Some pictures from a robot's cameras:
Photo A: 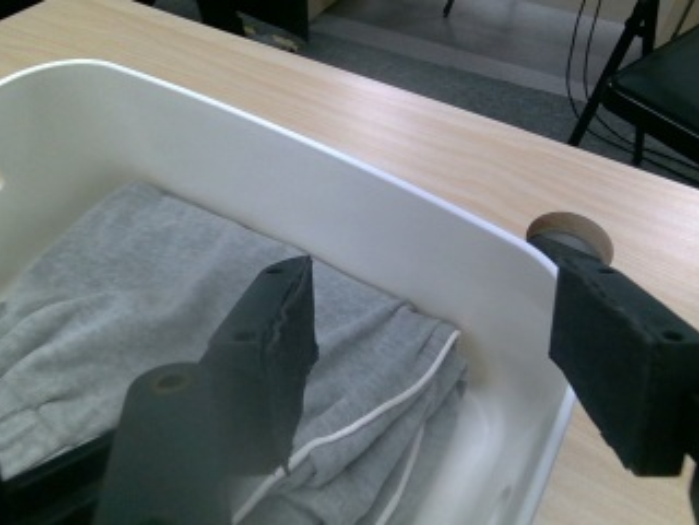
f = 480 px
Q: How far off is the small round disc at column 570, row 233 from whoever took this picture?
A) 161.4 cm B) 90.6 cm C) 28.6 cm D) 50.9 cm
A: C
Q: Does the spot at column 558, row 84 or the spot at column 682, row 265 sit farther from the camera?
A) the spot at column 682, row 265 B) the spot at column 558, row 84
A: B
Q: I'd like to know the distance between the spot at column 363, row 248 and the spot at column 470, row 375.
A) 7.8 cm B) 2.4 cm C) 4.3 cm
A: A
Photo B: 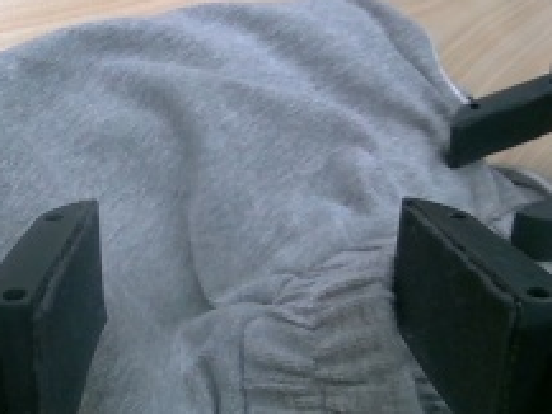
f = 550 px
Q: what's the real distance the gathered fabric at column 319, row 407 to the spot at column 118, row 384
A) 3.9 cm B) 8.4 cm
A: A
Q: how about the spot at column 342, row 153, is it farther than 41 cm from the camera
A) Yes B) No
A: B
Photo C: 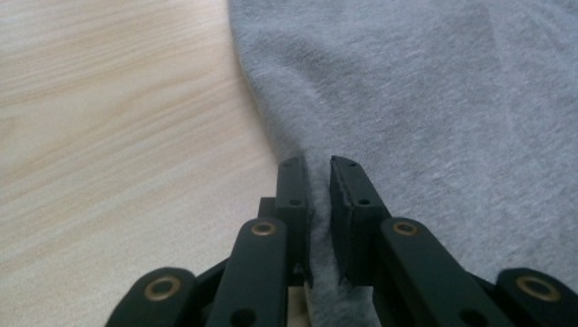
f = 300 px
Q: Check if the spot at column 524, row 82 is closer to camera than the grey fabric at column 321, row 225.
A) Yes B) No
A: B
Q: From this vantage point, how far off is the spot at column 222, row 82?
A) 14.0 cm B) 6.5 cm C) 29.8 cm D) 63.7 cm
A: A
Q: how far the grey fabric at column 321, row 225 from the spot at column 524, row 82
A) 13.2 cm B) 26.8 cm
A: A
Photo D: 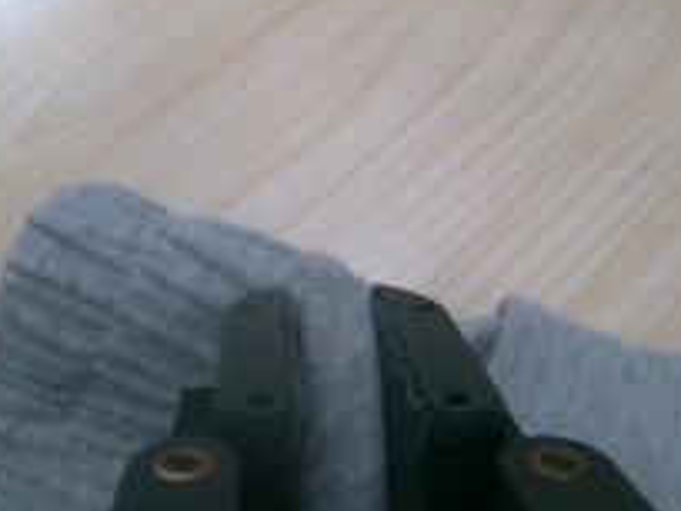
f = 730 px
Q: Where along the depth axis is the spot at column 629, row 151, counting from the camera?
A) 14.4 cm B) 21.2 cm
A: B
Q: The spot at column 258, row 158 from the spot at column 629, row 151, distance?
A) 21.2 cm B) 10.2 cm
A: B
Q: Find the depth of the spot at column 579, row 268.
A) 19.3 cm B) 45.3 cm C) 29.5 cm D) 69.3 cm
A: A
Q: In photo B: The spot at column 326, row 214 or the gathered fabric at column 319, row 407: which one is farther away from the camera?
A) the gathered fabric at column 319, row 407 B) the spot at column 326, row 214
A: B
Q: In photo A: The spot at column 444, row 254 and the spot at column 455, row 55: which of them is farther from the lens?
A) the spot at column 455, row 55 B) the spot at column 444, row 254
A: A
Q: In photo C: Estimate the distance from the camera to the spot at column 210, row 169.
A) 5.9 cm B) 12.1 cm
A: B
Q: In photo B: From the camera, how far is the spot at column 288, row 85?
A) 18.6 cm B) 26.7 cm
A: A
